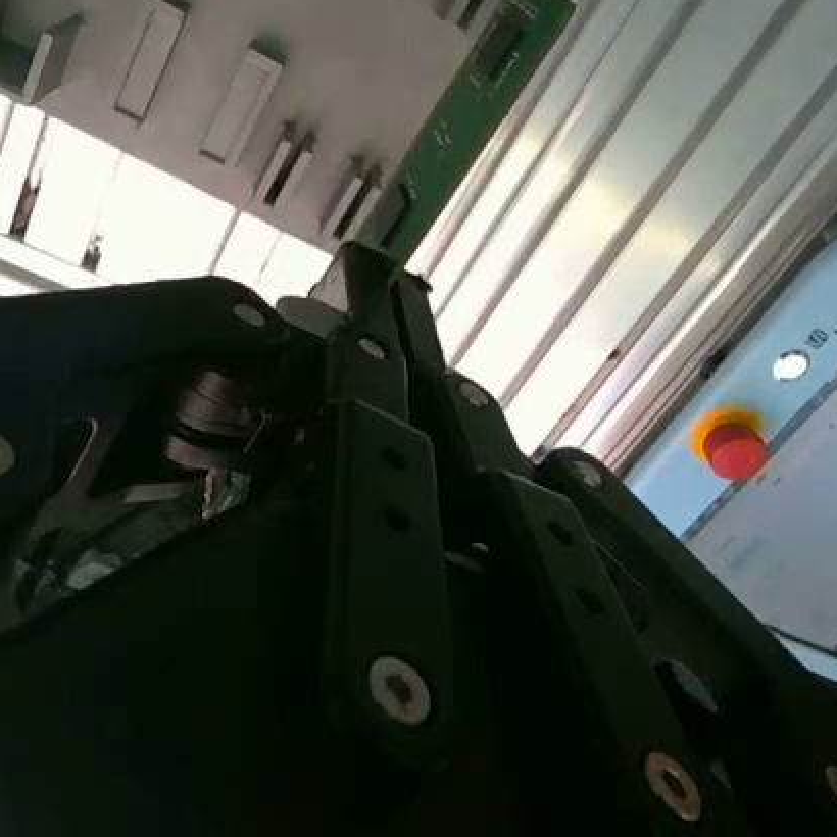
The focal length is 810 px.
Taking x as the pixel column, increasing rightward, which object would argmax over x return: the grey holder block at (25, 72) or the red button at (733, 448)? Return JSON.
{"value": "the red button"}
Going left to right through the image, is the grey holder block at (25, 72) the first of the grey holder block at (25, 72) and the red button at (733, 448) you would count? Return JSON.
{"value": "yes"}
